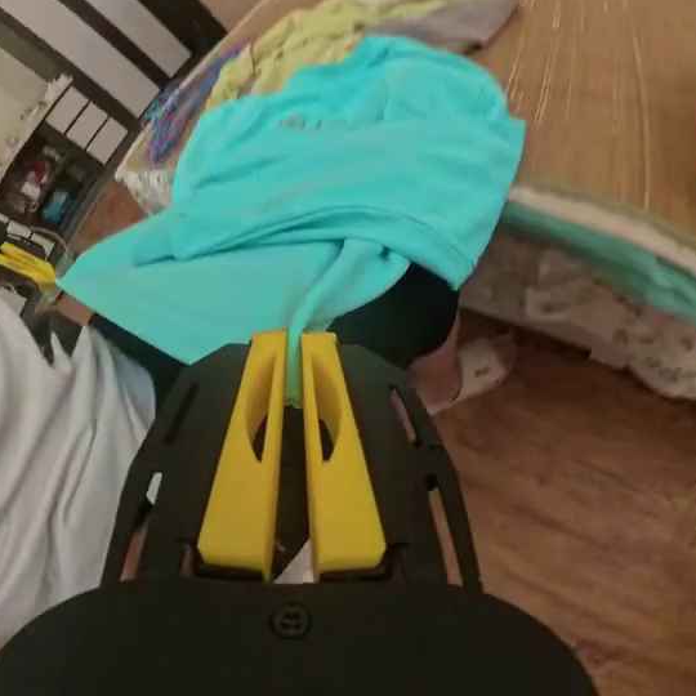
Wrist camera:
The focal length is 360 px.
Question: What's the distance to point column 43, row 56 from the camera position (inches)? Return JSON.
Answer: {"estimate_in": 67.4}

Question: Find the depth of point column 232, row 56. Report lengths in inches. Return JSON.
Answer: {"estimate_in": 34.6}

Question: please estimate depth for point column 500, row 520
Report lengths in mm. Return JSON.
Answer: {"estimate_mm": 805}

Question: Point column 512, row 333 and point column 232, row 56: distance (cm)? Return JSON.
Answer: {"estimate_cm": 118.0}

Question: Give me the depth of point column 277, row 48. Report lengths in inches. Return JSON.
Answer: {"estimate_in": 29.8}

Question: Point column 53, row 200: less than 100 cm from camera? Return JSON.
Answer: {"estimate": false}

